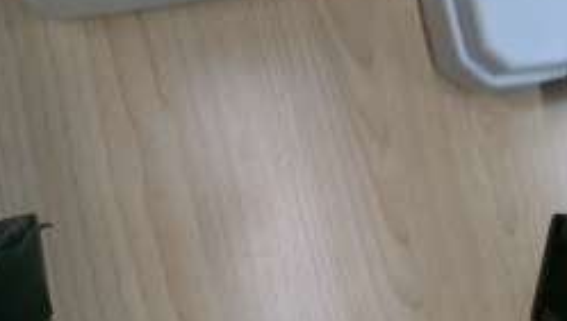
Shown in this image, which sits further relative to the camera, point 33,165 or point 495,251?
point 495,251

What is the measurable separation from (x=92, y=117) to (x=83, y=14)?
0.04m

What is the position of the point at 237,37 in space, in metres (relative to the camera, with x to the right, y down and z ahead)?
(-0.020, -0.053, 0.219)

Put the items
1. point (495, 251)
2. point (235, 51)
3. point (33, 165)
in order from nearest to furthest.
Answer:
point (33, 165) → point (235, 51) → point (495, 251)

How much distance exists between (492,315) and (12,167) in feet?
0.77

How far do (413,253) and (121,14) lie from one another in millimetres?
170

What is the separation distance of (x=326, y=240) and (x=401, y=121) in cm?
6.6

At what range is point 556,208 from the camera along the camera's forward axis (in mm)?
260

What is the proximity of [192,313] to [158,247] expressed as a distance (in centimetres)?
3.3

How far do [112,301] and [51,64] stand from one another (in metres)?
0.10

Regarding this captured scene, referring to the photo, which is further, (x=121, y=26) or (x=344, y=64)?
(x=344, y=64)

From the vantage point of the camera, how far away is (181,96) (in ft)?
0.69

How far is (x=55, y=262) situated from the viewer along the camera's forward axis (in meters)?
0.20

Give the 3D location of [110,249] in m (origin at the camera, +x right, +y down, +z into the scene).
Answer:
(-0.073, 0.037, 0.202)

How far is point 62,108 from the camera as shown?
7.83 inches

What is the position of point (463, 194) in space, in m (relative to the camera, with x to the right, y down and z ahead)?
(0.087, 0.017, 0.246)

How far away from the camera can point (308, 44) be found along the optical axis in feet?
0.74

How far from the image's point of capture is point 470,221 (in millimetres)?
247

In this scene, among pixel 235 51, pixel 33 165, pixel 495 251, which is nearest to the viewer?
pixel 33 165

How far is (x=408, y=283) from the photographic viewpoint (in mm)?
238

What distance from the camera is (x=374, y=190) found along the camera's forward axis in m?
0.23

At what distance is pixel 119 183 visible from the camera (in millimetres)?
204

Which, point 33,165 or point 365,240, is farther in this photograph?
point 365,240
